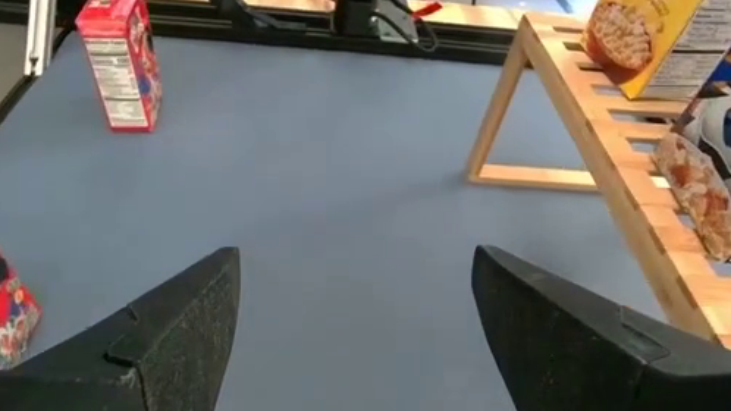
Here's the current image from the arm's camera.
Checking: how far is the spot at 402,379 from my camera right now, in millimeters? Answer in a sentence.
Relative to the camera, the spot at 402,379 sits at a depth of 342 millimeters.

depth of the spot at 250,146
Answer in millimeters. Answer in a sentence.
The distance between the lens and the spot at 250,146 is 483 millimeters.

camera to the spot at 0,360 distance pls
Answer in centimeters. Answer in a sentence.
The range from the camera to the spot at 0,360 is 27.6 centimeters.

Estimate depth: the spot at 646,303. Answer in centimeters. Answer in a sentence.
The spot at 646,303 has a depth from the camera of 41.9 centimeters.

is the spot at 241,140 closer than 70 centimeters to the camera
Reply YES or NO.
YES

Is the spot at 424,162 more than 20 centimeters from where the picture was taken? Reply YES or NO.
YES

